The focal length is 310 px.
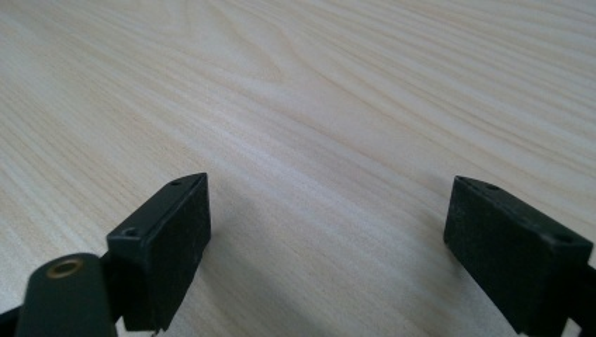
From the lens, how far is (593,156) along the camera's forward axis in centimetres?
11.8

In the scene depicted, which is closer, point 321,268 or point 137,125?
point 321,268

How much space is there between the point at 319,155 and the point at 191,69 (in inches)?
2.90

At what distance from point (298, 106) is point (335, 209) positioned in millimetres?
49

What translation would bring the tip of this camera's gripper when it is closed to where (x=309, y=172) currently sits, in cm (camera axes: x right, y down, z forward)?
(-0.4, -0.5, 0.4)

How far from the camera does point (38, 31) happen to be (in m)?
0.15

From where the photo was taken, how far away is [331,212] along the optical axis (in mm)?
108

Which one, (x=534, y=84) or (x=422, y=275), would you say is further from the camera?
(x=534, y=84)

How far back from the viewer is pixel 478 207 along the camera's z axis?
74 mm

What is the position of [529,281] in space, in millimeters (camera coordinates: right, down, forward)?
(46, 23, 60)

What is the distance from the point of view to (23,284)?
93mm

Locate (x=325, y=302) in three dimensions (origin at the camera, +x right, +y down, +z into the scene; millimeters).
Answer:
(9, 41, 94)

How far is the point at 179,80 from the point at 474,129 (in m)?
0.13

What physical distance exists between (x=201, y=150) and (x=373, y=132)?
0.07 meters

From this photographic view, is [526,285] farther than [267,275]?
No

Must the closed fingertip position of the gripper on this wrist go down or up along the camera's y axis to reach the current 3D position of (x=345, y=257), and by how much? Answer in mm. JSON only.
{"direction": "down", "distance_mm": 23}

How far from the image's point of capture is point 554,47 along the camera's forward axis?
148 millimetres

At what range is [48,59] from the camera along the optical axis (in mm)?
144

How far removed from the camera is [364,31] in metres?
0.15

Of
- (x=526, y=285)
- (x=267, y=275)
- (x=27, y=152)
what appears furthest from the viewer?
(x=27, y=152)

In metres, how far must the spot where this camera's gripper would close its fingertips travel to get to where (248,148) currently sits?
0.03

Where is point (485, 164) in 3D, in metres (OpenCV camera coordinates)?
(0.073, -0.001, 0.117)

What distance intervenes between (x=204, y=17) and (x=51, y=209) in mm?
114

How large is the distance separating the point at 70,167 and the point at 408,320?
0.429 feet

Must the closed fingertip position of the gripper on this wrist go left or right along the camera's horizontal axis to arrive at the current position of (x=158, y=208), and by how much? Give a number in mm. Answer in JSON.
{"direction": "left", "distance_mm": 39}

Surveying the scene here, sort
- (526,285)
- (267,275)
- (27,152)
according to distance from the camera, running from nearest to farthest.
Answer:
1. (526,285)
2. (267,275)
3. (27,152)

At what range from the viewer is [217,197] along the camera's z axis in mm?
111
